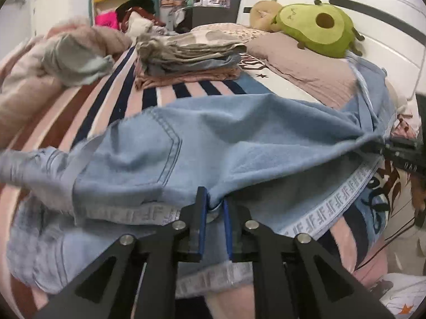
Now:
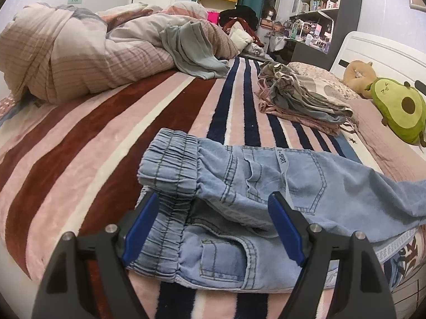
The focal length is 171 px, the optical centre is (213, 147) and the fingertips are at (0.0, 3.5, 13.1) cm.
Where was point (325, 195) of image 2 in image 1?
[182, 153]
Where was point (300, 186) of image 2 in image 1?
[130, 159]
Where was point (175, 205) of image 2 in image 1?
[32, 221]
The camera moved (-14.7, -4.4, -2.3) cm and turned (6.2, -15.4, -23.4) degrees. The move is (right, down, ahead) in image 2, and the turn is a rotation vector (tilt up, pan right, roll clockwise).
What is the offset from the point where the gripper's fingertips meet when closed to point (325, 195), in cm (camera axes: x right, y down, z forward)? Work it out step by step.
Same point in image 1: (182, 153)
Lens distortion: too large to triangulate
Estimated depth ≈ 19.1 cm
Right of the camera ≈ 15.3 cm
Down from the camera ≈ 6.5 cm
Offset = (right, down, depth) − fingertips = (15.3, 6.5, 19.1) − (0.0, 3.5, 13.1) = (15.3, 3.0, 6.0) cm
Between the fingers? no
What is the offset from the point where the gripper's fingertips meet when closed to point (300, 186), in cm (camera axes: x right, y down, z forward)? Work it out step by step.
Same point in image 1: (130, 159)
Lens distortion: too large to triangulate
Estimated depth ≈ 19.3 cm
Right of the camera ≈ 11.0 cm
Down from the camera ≈ 4.9 cm
Offset = (right, down, depth) − fingertips = (11.0, 4.9, 19.3) − (0.0, 3.5, 13.1) = (11.0, 1.4, 6.2) cm
Between the fingers? no
